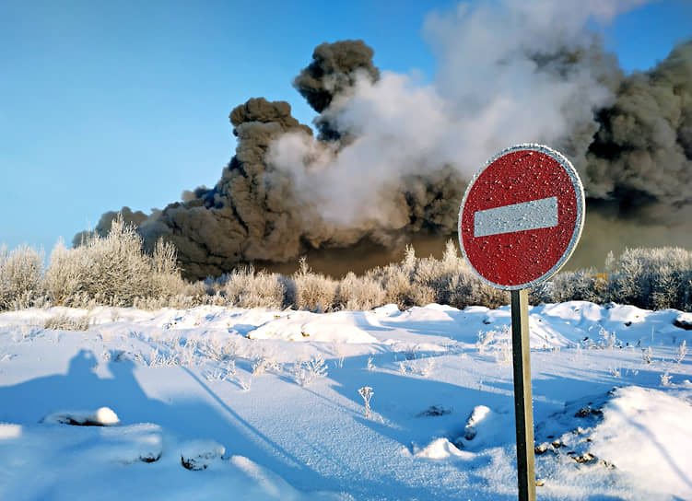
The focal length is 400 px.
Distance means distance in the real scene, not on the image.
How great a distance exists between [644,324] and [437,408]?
5602 mm

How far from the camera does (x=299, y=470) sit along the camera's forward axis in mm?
2225

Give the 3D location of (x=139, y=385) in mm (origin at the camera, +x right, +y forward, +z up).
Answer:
(-1956, 3826, -1279)

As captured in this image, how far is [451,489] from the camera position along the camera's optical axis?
195 centimetres

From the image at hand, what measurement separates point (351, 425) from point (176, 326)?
6.56 metres

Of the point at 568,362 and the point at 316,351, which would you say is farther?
the point at 316,351

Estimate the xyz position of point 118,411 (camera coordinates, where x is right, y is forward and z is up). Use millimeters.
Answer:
(-1784, 3164, -1260)

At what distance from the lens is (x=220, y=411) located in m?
3.19

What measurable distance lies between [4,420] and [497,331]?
6480mm

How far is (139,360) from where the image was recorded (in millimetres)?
4734

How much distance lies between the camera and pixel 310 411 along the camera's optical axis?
3145 millimetres

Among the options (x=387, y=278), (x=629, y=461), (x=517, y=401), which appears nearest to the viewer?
(x=517, y=401)

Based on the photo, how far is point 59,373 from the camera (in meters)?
3.98

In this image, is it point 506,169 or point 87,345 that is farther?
point 87,345

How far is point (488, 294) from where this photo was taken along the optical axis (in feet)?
38.5

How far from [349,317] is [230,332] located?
267 centimetres

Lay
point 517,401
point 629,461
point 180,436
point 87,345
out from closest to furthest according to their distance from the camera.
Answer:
point 517,401
point 629,461
point 180,436
point 87,345

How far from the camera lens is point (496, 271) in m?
1.74

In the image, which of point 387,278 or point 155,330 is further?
point 387,278

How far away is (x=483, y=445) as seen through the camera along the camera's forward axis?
2385 millimetres

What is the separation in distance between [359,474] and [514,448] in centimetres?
87

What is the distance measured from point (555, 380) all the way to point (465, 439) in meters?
1.44

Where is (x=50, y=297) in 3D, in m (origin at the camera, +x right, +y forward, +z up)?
(-6.85, 9.34, -1.08)
